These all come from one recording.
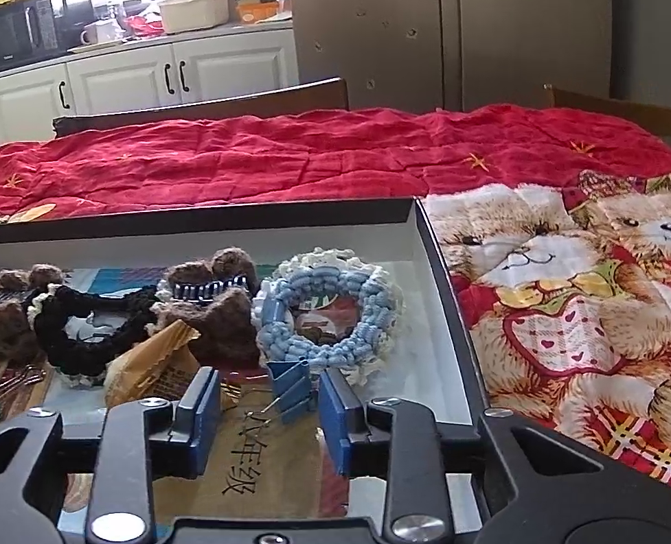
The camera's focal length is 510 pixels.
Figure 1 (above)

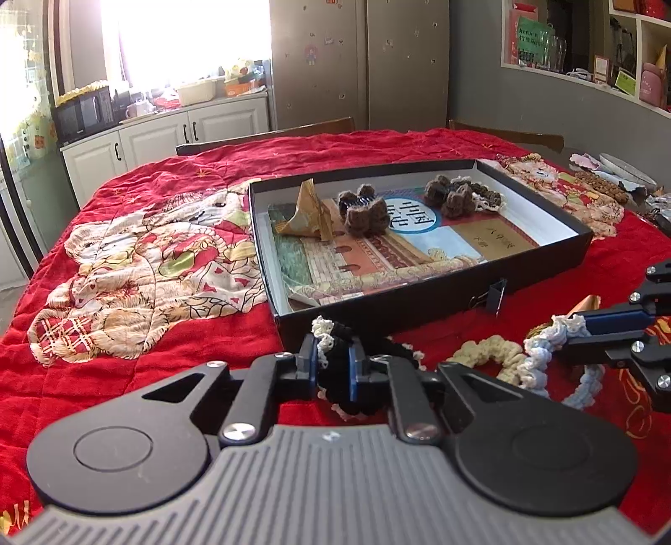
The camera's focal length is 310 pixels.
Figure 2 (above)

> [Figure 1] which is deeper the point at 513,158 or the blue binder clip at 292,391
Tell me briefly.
The point at 513,158 is deeper.
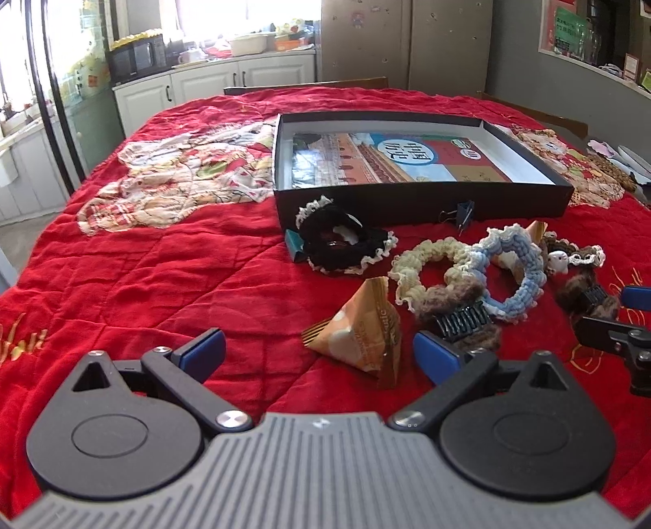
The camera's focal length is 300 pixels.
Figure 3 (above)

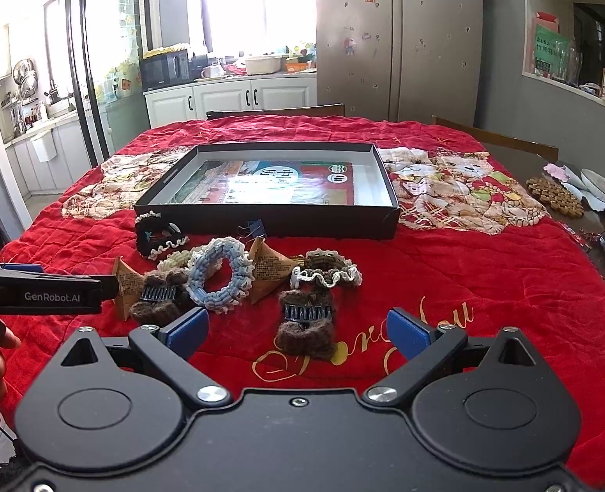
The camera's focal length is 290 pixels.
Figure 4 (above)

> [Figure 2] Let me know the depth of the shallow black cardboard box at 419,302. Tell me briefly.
Depth: 7.8 inches.
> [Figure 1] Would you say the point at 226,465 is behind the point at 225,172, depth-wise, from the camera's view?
no
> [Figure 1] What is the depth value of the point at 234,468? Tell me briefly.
Depth: 6.9 inches.
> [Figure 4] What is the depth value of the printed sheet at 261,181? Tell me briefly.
Approximately 16.8 inches.
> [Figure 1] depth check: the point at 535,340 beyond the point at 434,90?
no
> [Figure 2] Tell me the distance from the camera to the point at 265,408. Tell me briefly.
Maybe 2.7 inches.
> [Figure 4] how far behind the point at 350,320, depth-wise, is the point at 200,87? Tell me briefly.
The point at 200,87 sits 59.8 inches further back.
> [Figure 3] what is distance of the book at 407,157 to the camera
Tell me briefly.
Depth: 13.5 inches.
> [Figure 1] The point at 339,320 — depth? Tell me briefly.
The camera is 8.8 inches from the point at 339,320.
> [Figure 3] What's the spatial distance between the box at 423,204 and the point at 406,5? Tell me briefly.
Roughly 56.7 inches.
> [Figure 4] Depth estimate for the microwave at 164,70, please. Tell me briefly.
66.7 inches from the camera.
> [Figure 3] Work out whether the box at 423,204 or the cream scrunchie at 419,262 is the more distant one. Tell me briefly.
The farther one is the box.
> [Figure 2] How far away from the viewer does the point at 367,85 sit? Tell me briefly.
51.4 inches, roughly.
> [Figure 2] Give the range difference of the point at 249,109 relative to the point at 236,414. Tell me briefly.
Something like 58.5 inches.
